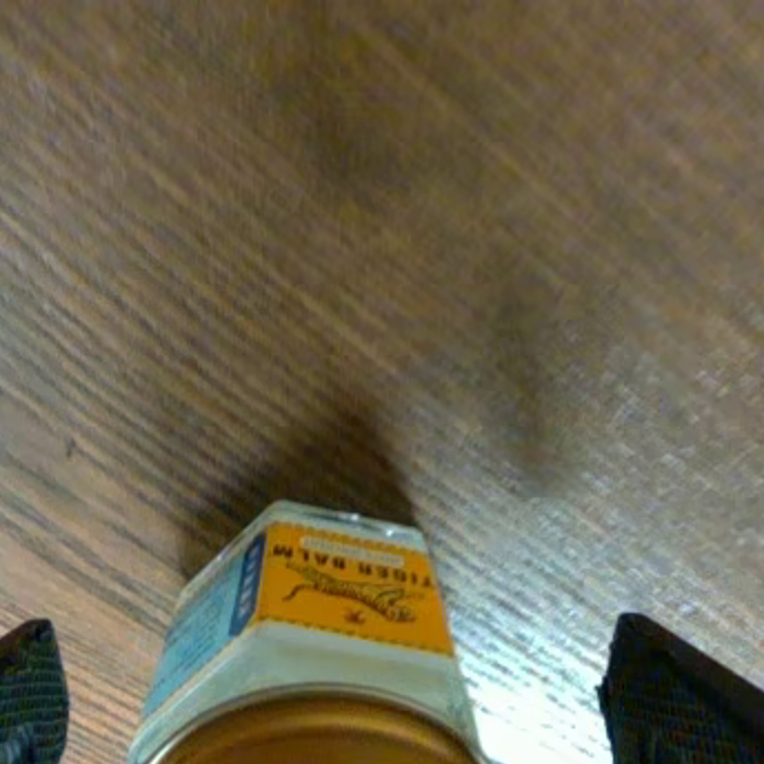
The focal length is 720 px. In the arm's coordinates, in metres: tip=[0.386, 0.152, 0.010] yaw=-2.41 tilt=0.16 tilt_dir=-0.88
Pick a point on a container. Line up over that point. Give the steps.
Container: at (307, 698)
Where the gripper would land: (335, 573)
Gap right in the picture ≈ -0.003 m
Gap up in the picture ≈ 0.012 m (measured in the arm's xy plane; from this camera angle, the point appears below the landing spot)
Picture right, in the arm's axes = (cos(yaw), sin(yaw)) = (cos(-2.41), sin(-2.41)) = (-0.744, -0.668)
Picture up, in the arm's axes = (-sin(yaw), cos(yaw)) = (0.668, -0.744)
Move = gap right × picture right + gap up × picture up = -0.003 × (-0.744, -0.668) + 0.012 × (0.668, -0.744) = (0.010, -0.007) m
New position = tip + move = (0.386, 0.152) + (0.010, -0.007) = (0.396, 0.145) m
Length of the move = √(0.010² + (-0.007)²) = 0.012 m
Lined up before moving (within 0.02 m)? 0.012 < 0.02, so yes
